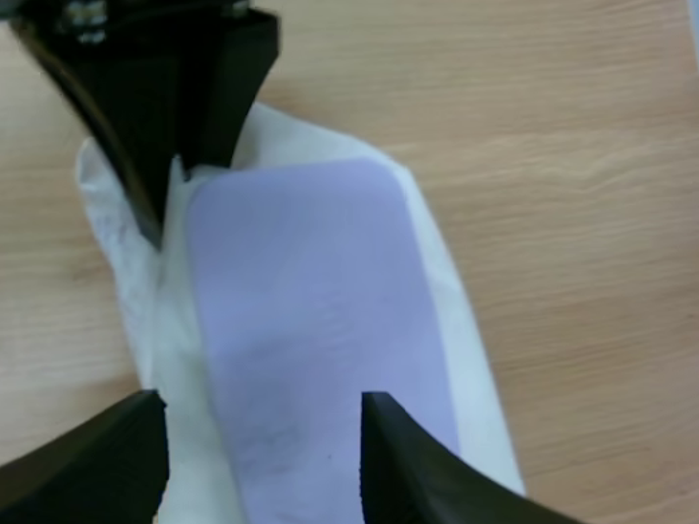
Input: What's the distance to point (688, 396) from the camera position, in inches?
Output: about 10.7 in
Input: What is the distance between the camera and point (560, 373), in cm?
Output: about 25.2 cm
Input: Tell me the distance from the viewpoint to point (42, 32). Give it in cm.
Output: about 11.1 cm
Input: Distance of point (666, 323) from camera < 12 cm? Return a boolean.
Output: false
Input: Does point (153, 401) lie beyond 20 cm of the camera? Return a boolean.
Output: false
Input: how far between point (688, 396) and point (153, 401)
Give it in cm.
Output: about 26.9 cm
